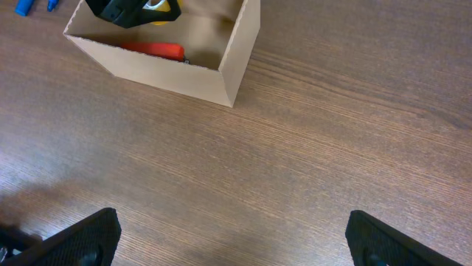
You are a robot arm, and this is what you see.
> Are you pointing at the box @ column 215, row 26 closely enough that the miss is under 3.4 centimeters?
no
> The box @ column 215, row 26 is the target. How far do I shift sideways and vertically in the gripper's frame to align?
30 millimeters to the left, 66 millimeters up
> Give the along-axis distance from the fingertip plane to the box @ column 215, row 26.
328 millimeters
